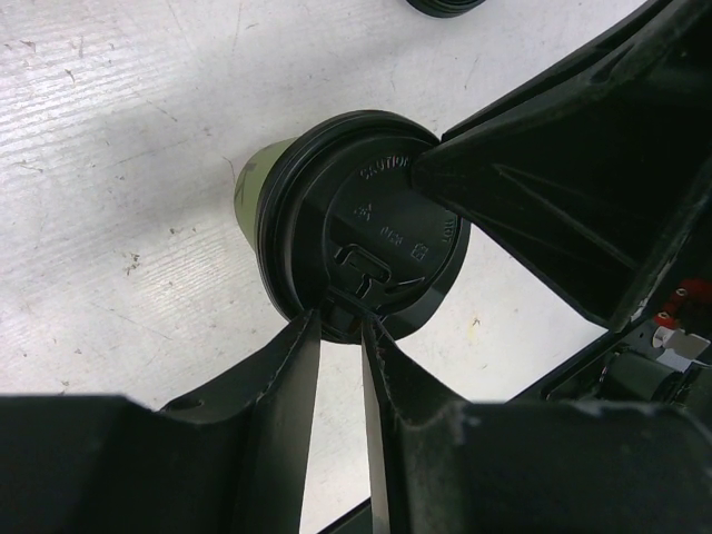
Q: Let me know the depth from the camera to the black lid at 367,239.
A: 15.5 centimetres
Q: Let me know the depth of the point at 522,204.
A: 12.4 centimetres
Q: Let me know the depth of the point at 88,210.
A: 21.8 centimetres
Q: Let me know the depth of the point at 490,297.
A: 36.7 centimetres
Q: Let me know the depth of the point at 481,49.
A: 29.4 centimetres
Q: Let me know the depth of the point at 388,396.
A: 7.8 centimetres
